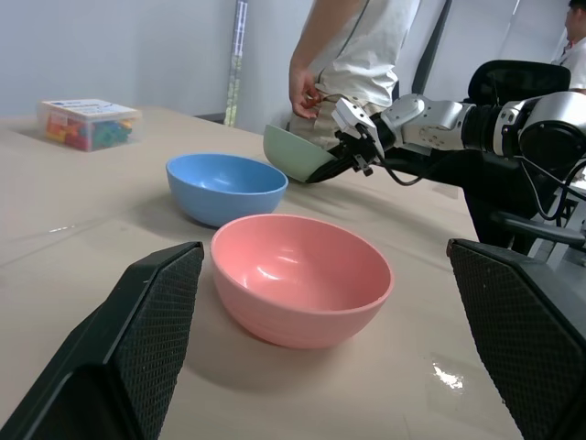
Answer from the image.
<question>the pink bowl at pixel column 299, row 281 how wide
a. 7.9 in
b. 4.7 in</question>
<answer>b</answer>
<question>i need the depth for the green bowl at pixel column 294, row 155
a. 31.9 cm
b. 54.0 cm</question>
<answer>b</answer>
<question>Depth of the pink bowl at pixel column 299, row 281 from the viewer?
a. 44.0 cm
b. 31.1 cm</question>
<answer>b</answer>
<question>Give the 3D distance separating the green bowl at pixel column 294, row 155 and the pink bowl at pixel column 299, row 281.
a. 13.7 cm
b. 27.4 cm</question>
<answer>b</answer>
